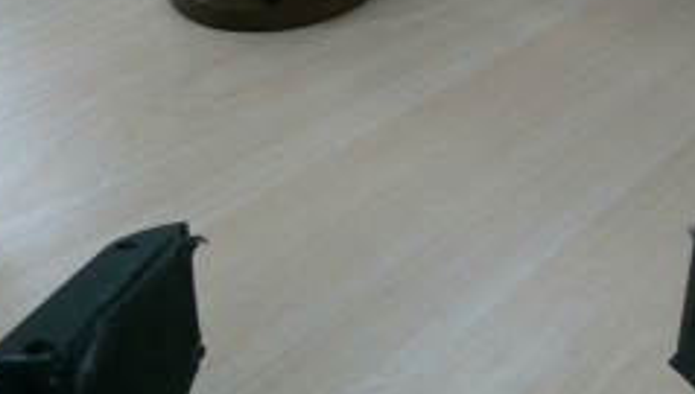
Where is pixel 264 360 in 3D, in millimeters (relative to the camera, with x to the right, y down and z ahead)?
(-21, 42, 161)

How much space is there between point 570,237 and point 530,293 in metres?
0.025

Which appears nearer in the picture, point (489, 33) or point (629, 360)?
point (629, 360)

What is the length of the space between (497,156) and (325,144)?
59 millimetres

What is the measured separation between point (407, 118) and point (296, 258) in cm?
7.4

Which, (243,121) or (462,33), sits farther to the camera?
(462,33)

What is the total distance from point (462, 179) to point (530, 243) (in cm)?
3.3

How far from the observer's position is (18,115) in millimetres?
249

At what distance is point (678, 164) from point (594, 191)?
0.108 feet

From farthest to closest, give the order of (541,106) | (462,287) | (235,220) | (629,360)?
(541,106) → (235,220) → (462,287) → (629,360)

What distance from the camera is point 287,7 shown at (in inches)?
10.80

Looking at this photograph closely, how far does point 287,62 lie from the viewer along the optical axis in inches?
10.32

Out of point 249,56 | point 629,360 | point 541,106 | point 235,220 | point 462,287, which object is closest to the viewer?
point 629,360

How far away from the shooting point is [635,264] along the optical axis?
174 mm

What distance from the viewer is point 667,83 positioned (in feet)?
0.771

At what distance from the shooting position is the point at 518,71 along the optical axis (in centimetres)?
24.7

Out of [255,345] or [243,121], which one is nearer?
[255,345]

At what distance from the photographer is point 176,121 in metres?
0.239

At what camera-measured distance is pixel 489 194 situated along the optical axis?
0.199 meters

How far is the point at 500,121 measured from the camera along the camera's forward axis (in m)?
0.225

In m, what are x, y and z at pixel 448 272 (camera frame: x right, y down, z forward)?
(0.029, 0.021, 0.177)

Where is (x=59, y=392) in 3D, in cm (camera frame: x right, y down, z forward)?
(-2.9, 2.0, 6.4)

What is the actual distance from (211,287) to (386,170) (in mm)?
68
